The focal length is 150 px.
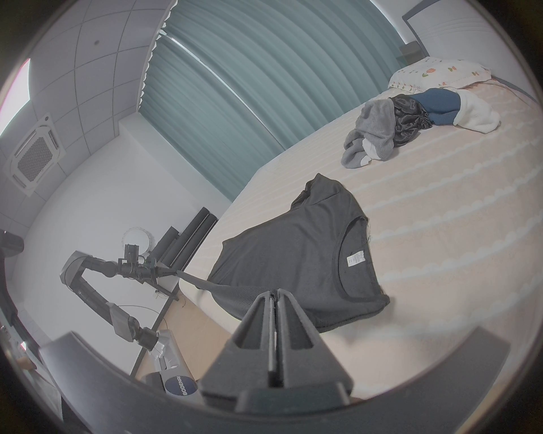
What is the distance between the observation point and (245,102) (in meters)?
1.408

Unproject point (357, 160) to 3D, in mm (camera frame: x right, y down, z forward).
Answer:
(265, -171, 389)

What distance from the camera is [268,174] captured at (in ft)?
3.771

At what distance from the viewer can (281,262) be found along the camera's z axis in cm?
35.1

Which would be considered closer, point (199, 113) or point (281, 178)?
point (281, 178)

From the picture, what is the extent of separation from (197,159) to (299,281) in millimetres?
2634

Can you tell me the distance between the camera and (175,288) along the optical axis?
2.033 m

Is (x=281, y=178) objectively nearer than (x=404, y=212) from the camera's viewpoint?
No

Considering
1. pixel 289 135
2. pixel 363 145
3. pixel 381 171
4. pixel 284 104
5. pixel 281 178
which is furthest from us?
pixel 289 135

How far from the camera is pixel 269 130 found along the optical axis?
1.589 m

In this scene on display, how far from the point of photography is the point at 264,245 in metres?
0.451

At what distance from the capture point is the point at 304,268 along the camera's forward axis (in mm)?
289

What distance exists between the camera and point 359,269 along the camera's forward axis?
0.205 m

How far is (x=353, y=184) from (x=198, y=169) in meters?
2.681

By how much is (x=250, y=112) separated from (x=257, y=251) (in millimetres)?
1697

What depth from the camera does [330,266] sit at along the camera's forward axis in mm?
249

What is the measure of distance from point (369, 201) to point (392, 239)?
0.115m

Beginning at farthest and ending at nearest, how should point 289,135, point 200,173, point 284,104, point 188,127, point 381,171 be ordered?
point 200,173 → point 188,127 → point 289,135 → point 284,104 → point 381,171

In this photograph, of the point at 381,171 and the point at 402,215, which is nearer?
the point at 402,215

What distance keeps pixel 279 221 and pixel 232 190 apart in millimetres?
2331

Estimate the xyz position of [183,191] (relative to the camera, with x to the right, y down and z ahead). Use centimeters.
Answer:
(-149.9, -43.5, 227.3)

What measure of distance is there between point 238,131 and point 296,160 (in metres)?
1.260

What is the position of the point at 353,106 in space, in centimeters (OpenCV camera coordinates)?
(79.7, -106.4, 108.9)
